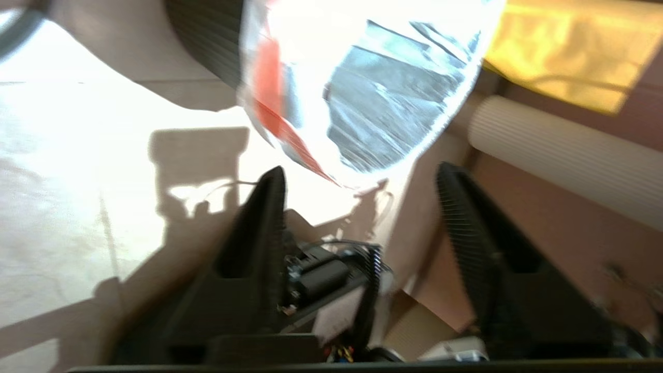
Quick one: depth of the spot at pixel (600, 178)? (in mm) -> 707 mm.
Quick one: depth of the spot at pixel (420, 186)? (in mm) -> 1075 mm.
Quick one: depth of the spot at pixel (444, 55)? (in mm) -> 348 mm.
